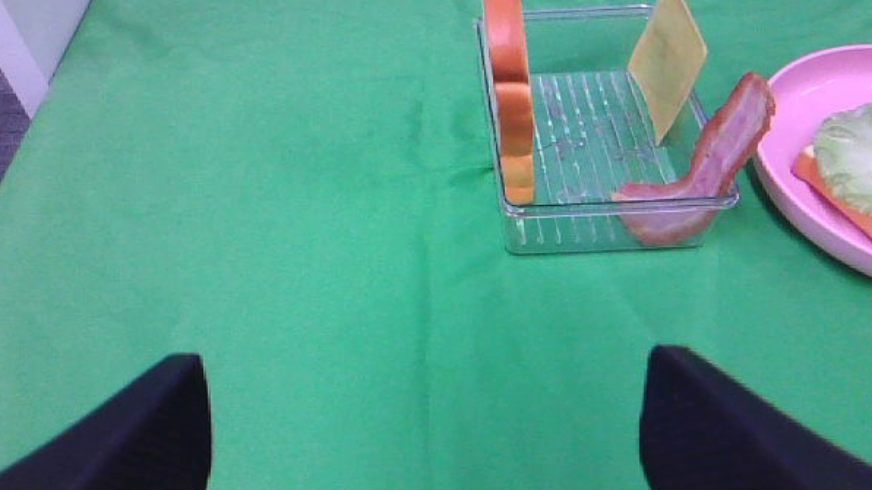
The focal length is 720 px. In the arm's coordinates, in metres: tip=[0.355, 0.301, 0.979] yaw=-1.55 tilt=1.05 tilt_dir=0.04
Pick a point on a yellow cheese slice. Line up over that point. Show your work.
Yellow cheese slice: pixel (667, 56)
Going straight down, the gripper lands: below the picture
Offset right in the picture ≈ 0.163 m
Offset up in the picture ≈ 0.333 m
Picture right, in the arm's axes = (cos(yaw), sin(yaw)) = (cos(-1.55), sin(-1.55)) = (0.021, -1.000)
Picture up, in the arm's axes = (-sin(yaw), cos(yaw)) = (1.000, 0.021)
Move = offset right × picture right + offset up × picture up = 0.163 × (0.021, -1.000) + 0.333 × (1.000, 0.021) = (0.336, -0.156) m
New position = tip + move = (0.355, 0.301) + (0.336, -0.156) = (0.691, 0.145) m
Length of the move = √(0.336² + (-0.156)²) = 0.370 m
Lined up to begin with (within 0.02 m)? 0.370 ≥ 0.02, so no
